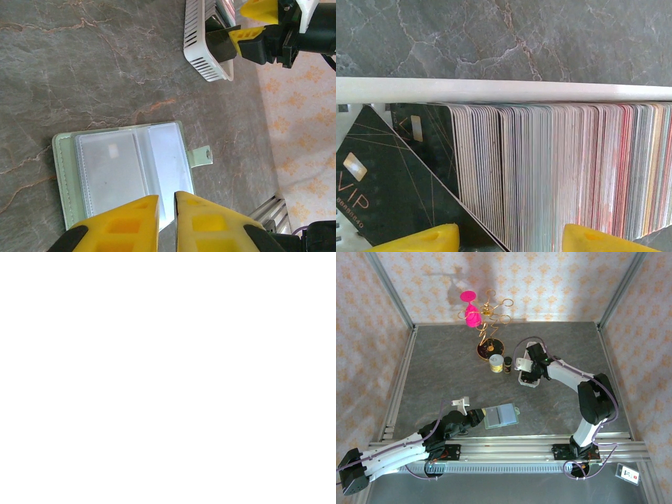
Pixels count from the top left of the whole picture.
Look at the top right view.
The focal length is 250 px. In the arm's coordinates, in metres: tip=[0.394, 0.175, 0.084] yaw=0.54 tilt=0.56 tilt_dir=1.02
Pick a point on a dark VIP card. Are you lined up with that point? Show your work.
Dark VIP card: pixel (388, 183)
Where the gripper would land: (500, 223)
Gap right in the picture: about -0.039 m
Gap up in the picture: about 0.019 m
Picture right, in the arm's axes = (cos(yaw), sin(yaw)) = (cos(0.54), sin(0.54)) = (0.858, 0.514)
Picture up, in the arm's axes = (-sin(yaw), cos(yaw)) = (-0.514, 0.858)
Move = gap right * picture right + gap up * picture up = -0.039 * (0.858, 0.514) + 0.019 * (-0.514, 0.858) = (-0.043, -0.004) m
Target = tip + move = (0.394, 0.175) + (-0.043, -0.004) = (0.351, 0.171) m
Length of the move = sqrt((-0.043)^2 + (-0.004)^2) = 0.043 m
Lined up (within 0.02 m)? 0.043 >= 0.02, so no
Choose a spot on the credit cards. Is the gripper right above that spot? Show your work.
Credit cards: pixel (572, 164)
Where the gripper would land: (500, 223)
Gap right in the picture: about 0.037 m
Gap up in the picture: about 0.020 m
Picture right, in the arm's axes = (cos(yaw), sin(yaw)) = (cos(0.54), sin(0.54)) = (0.858, 0.514)
Picture up, in the arm's axes = (-sin(yaw), cos(yaw)) = (-0.514, 0.858)
Move = gap right * picture right + gap up * picture up = 0.037 * (0.858, 0.514) + 0.020 * (-0.514, 0.858) = (0.021, 0.036) m
Target = tip + move = (0.394, 0.175) + (0.021, 0.036) = (0.415, 0.211) m
Length of the move = sqrt(0.021^2 + 0.036^2) = 0.042 m
Lined up (within 0.02 m)? 0.042 >= 0.02, so no
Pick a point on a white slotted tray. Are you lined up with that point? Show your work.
White slotted tray: pixel (497, 89)
Where the gripper would land: (500, 223)
Gap right in the picture: about 0.005 m
Gap up in the picture: about 0.054 m
Picture right, in the arm's axes = (cos(yaw), sin(yaw)) = (cos(0.54), sin(0.54)) = (0.858, 0.514)
Picture up, in the arm's axes = (-sin(yaw), cos(yaw)) = (-0.514, 0.858)
Move = gap right * picture right + gap up * picture up = 0.005 * (0.858, 0.514) + 0.054 * (-0.514, 0.858) = (-0.023, 0.049) m
Target = tip + move = (0.394, 0.175) + (-0.023, 0.049) = (0.371, 0.224) m
Length of the move = sqrt((-0.023)^2 + 0.049^2) = 0.054 m
Lined up (within 0.02 m)? 0.054 >= 0.02, so no
